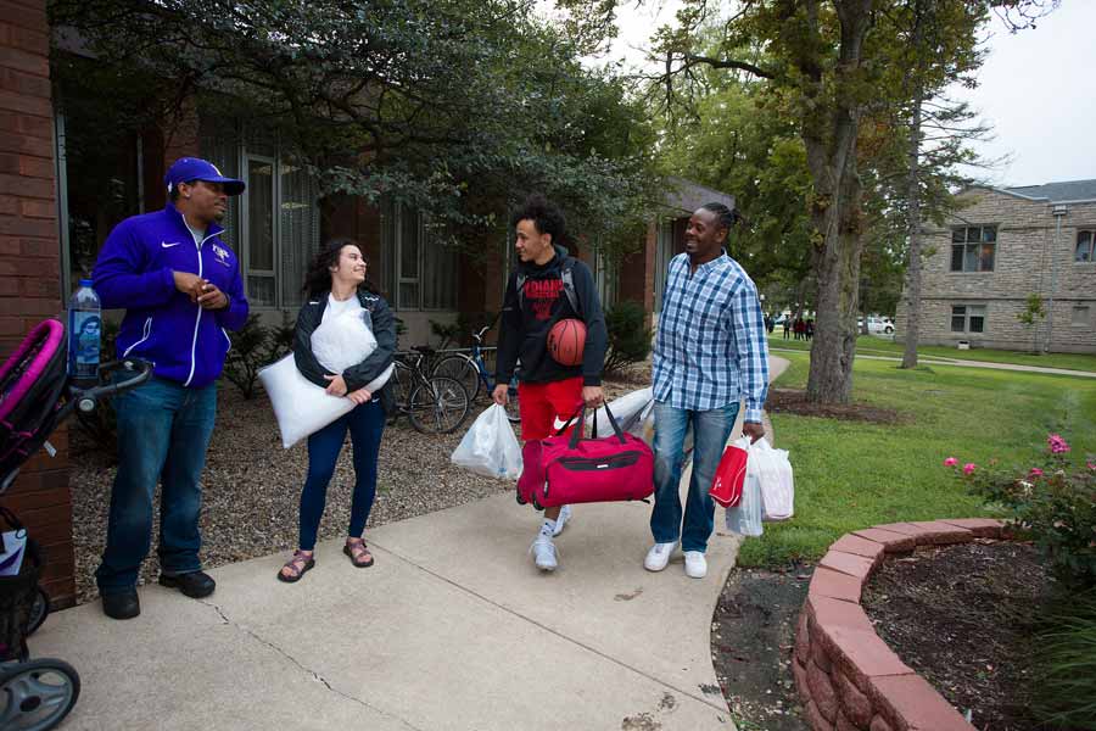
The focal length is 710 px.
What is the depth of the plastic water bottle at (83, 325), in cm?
242.2
